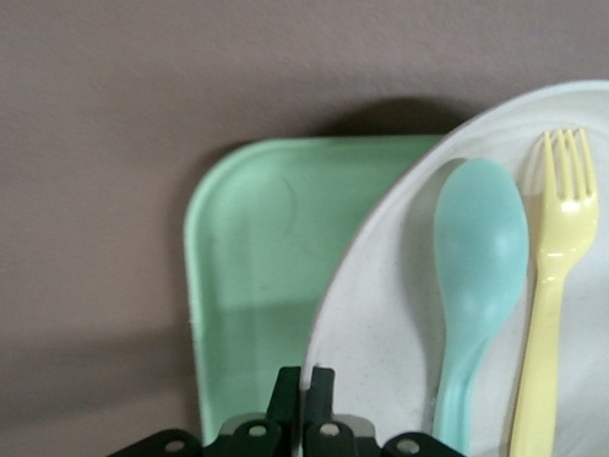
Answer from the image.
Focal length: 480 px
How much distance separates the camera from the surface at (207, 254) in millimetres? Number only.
174
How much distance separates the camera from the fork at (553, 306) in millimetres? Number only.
190
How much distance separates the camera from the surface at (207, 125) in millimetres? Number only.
171
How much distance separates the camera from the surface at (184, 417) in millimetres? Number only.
198
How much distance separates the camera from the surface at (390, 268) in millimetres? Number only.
171
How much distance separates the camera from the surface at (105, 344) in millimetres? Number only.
181
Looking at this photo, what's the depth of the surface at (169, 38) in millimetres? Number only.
160
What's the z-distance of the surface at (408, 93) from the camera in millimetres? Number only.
189
